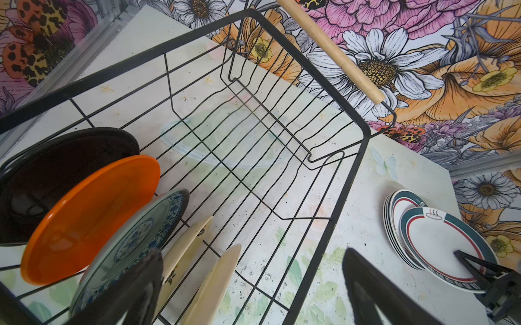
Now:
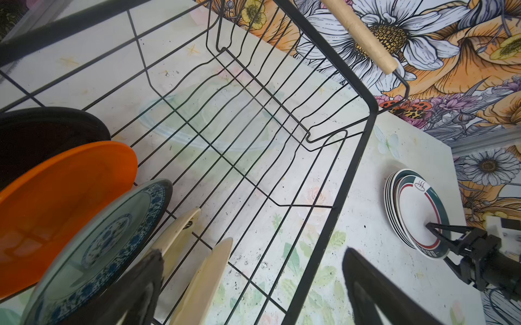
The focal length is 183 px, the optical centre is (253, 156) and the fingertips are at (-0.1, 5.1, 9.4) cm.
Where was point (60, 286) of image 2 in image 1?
[96, 279]
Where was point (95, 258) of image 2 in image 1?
[119, 258]
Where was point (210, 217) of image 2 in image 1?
[219, 228]
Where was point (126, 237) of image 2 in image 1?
[146, 241]
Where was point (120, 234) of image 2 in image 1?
[142, 237]
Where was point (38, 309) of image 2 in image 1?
[82, 295]
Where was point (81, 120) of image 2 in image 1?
[121, 138]
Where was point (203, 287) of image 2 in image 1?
[210, 292]
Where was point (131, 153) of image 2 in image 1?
[157, 166]
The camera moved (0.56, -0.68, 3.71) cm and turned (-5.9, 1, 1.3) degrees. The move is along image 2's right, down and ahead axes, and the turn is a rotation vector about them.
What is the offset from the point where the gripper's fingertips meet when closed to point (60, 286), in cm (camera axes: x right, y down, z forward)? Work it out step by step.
In image 1: (96, 279)
Lens distortion: small
Without the rotation = (96, 279) rotated by (5.9, -1, -1.3) degrees = (103, 258)
Shift in x = 103 − 60 = 43 px
Pixels from centre = 103 − 253 = -150 px
Depth = (focal length × move right − pixels from centre × move ahead) ÷ shift = (183 × 0.56 − (-150) × 3.71) ÷ 43 = (102.48 − (-556.5)) ÷ 43 = 658.98 ÷ 43 = 15.3 cm
Right of the camera ≈ -16.1 cm
Down from the camera ≈ 10.2 cm
From the fingertips = (right, down, depth) − fingertips = (-16.1, 10.2, 15.3) − (-0.1, 5.1, 9.4) = (-16.0, 5.1, 5.9) cm
Would closing now pinch that exact spot? no
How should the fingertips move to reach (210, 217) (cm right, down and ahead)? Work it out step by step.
In image 1: (219, 228)
Lens distortion: small
Without the rotation = (219, 228) rotated by (5.9, -1, -1.3) degrees = (218, 208)
Shift in y = 208 − 217 = -9 px, too small to triangulate
Depth by eye ≈ 30.3 cm
Right of the camera ≈ -7.1 cm
Down from the camera ≈ 9.4 cm
From the fingertips = (right, down, depth) − fingertips = (-7.1, 9.4, 30.3) − (-0.1, 5.1, 9.4) = (-7.0, 4.3, 20.9) cm
Would closing now pinch that exact spot? no
